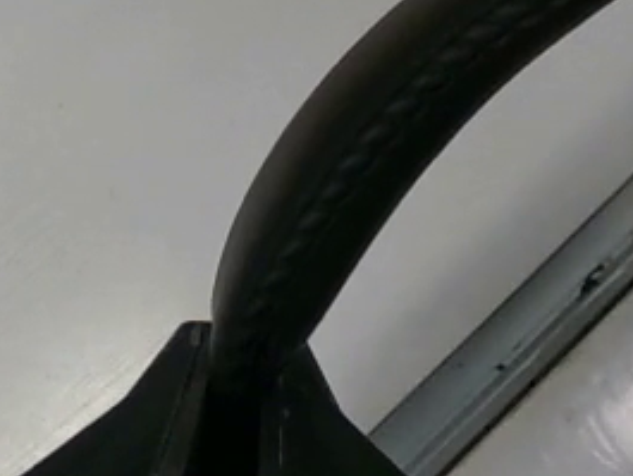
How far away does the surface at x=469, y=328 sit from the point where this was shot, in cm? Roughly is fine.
~50 cm
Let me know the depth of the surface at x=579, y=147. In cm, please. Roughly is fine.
~52 cm
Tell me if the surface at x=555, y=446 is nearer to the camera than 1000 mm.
Yep
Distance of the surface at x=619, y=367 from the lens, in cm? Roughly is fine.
~50 cm
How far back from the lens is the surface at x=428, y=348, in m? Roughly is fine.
~0.50 m
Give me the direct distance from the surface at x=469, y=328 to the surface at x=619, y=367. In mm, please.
~81 mm
